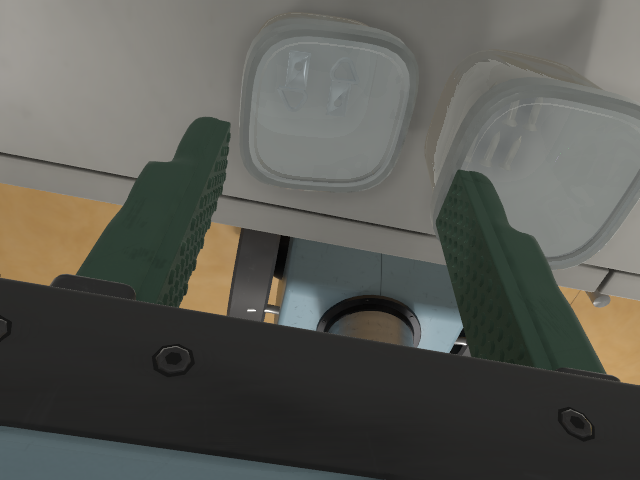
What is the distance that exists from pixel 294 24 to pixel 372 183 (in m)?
0.070

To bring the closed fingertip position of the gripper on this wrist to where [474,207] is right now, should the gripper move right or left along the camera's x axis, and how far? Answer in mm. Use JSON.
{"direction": "right", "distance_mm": 34}

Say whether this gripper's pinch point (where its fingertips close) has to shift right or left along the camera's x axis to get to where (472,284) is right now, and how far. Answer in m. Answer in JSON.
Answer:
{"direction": "right", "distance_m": 0.031}

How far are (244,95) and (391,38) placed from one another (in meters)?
0.055

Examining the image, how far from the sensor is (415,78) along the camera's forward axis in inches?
7.28

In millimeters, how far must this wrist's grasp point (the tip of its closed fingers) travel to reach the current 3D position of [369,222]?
125

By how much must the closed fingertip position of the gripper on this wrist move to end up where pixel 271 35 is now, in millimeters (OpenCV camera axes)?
(-22, -48, 18)

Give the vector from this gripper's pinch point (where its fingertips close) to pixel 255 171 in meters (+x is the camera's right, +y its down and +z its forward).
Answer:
(-0.031, -0.007, 0.047)

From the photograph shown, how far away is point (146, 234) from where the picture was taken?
0.095 m

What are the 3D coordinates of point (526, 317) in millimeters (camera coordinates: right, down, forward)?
(41, 15, 100)

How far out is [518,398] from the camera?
66 mm

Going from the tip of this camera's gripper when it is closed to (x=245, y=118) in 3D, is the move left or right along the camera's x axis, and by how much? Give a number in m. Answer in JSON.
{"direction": "left", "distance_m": 0.033}

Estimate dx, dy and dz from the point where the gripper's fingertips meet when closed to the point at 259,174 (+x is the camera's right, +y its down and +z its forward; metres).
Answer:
(-0.029, -0.006, 0.048)

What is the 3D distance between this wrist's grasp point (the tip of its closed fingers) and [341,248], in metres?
0.811

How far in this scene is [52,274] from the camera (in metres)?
1.376

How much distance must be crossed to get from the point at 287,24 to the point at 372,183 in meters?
0.071

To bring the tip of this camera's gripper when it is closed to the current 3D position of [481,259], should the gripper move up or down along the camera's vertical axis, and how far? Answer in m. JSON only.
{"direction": "down", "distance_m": 0.024}

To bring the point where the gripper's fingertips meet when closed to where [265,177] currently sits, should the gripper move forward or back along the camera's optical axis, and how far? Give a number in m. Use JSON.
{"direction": "forward", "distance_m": 0.049}

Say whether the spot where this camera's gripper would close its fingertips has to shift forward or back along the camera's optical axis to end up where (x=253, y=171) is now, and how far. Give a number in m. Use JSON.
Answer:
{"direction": "forward", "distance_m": 0.047}

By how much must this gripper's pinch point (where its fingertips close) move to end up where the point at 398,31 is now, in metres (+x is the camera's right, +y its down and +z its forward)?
(0.027, -0.068, 0.061)
